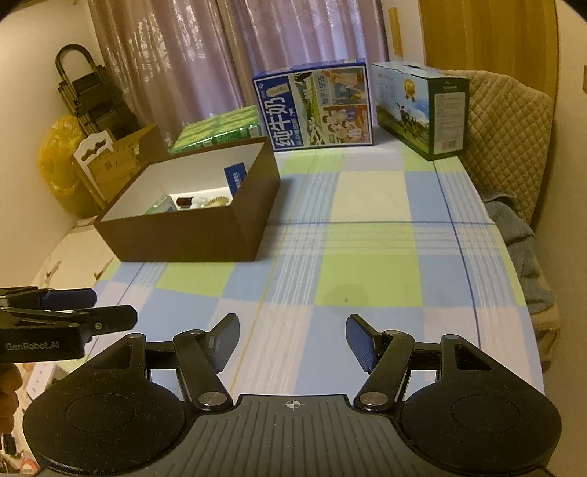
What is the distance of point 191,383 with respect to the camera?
0.062 metres

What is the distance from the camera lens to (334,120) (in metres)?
0.640

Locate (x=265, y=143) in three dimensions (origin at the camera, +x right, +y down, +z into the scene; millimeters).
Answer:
(-57, -218, 513)

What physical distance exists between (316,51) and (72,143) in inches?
60.03

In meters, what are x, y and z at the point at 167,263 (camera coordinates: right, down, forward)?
(-0.251, 0.019, 0.504)

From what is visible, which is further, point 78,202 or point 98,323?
point 78,202

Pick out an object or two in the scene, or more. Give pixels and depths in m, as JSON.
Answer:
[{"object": "milk case", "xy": [315, 106], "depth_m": 0.620}]

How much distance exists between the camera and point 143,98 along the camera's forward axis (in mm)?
1583

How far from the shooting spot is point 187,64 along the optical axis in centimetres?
137.3

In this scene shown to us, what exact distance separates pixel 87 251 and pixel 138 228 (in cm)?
108.8

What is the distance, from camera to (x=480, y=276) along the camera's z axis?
0.340 meters

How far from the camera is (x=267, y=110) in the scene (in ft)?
2.132

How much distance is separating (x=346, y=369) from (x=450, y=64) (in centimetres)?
82.1

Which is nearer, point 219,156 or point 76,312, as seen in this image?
point 76,312

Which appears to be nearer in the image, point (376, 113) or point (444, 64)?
point (444, 64)

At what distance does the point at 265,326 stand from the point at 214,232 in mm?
167

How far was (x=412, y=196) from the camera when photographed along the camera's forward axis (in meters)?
0.499

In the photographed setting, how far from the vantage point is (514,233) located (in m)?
0.612
